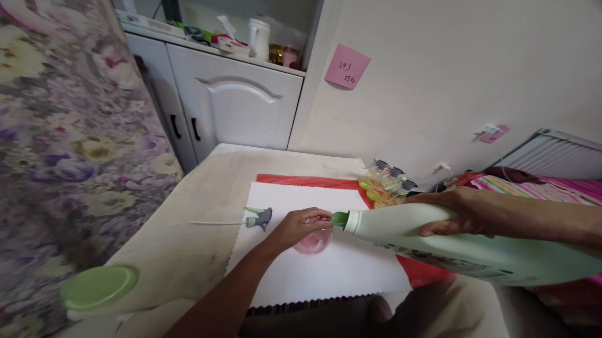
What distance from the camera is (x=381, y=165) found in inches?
23.19

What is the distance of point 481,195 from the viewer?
16.2 cm

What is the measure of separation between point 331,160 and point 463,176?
1136mm

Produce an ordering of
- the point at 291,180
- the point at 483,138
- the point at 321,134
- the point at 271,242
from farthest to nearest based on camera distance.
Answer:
the point at 483,138 > the point at 321,134 > the point at 291,180 > the point at 271,242

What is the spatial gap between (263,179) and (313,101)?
46.4 centimetres

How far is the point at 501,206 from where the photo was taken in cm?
14.5

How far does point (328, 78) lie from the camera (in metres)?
0.599

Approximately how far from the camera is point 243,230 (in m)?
0.401

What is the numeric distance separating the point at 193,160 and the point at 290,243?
0.823 meters

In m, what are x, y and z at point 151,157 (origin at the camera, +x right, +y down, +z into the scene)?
(-0.357, -0.038, 0.436)

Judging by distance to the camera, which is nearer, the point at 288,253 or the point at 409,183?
the point at 288,253

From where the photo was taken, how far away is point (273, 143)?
0.817 m

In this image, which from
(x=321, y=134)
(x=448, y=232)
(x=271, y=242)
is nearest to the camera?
(x=448, y=232)

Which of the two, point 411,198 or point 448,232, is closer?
point 448,232

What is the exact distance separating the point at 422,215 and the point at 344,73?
67.0 cm

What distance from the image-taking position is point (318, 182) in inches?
24.72

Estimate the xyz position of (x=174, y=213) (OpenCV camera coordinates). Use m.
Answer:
(-0.299, 0.140, 0.426)

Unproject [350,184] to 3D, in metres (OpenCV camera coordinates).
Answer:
(0.212, 0.086, 0.667)

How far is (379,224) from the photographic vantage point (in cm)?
24.3

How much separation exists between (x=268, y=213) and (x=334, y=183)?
0.317 metres

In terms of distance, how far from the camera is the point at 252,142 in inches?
31.70

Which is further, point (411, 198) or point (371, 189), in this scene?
point (371, 189)

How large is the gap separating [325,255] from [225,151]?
0.612 m
